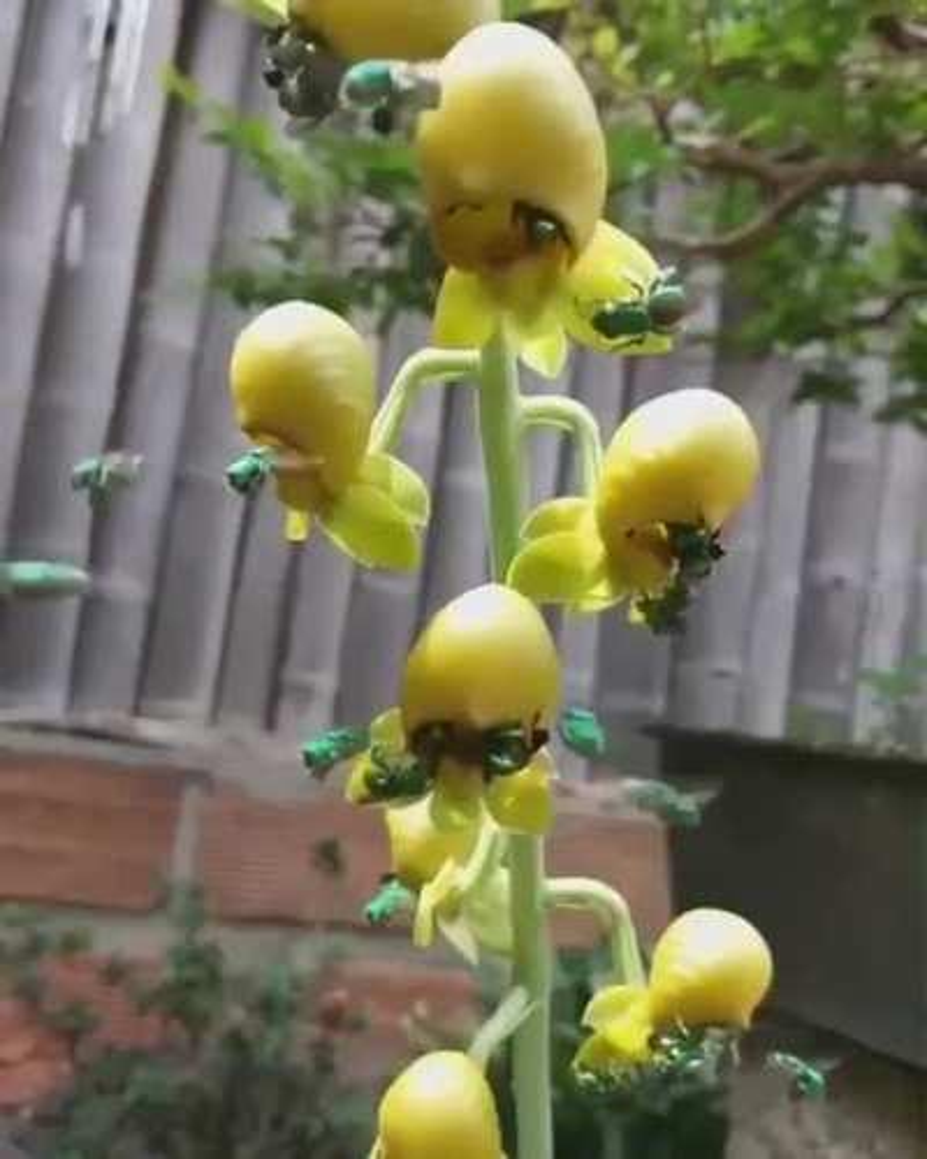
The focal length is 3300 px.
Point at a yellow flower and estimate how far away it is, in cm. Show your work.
Location: (325, 434)
Edges: (265, 311), (392, 566)
Size in the image = √((392 - 265)² + (566 - 311)²) = 285 px
True size ≈ 5.0 cm
Distance from the camera = focal length · true size / size in the image = 3300 · 5.0 / 285 = 57.9 cm
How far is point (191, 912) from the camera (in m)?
1.233
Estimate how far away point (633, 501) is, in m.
0.575
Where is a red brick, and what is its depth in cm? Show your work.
Location: (307, 893)
Edges: (200, 856), (668, 865)
Size in the image = √((668 - 200)² + (865 - 856)²) = 468 px
True size ≈ 19.0 cm
Distance from the camera = focal length · true size / size in the image = 3300 · 19.0 / 468 = 134.0 cm
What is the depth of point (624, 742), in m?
1.550
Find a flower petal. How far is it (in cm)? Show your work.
Location: (374, 529)
Edges: (332, 504), (418, 562)
Size in the image = √((418 - 332)² + (562 - 504)²) = 104 px
True size ≈ 1.9 cm
Distance from the camera = focal length · true size / size in the image = 3300 · 1.9 / 104 = 60.3 cm
